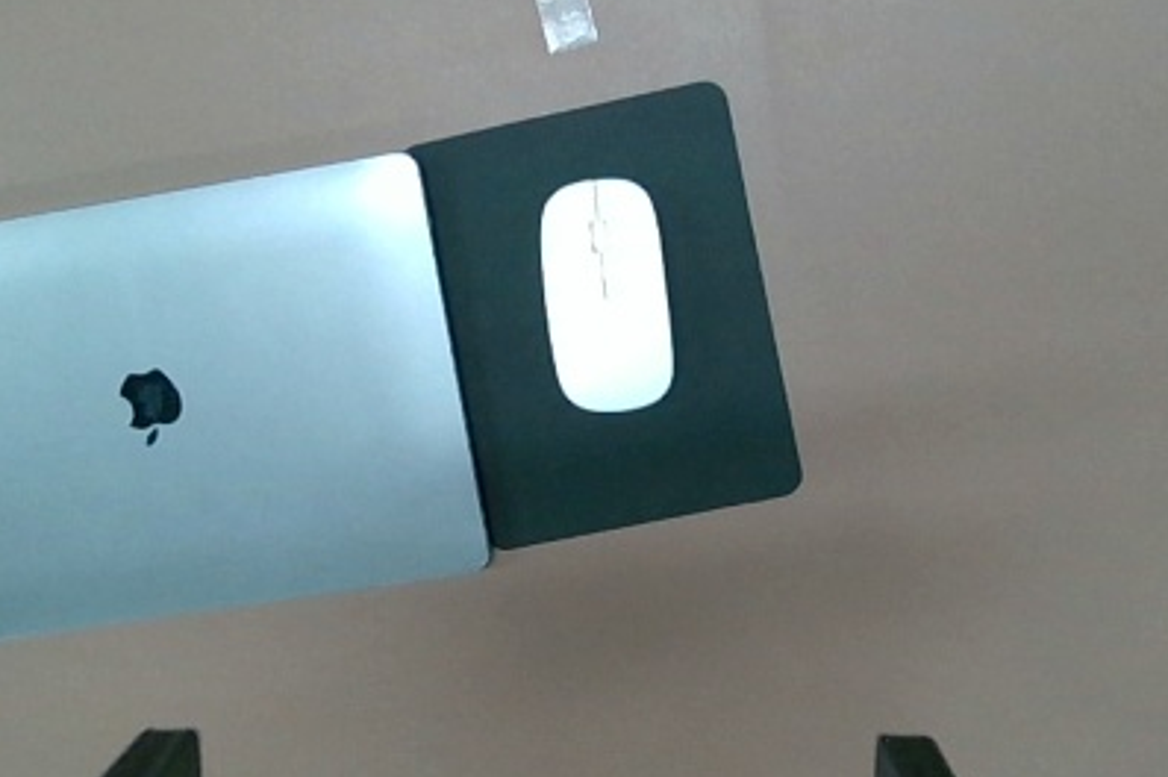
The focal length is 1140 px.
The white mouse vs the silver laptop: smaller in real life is the white mouse.
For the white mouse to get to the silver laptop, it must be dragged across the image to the left.
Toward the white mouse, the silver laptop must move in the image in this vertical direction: up.
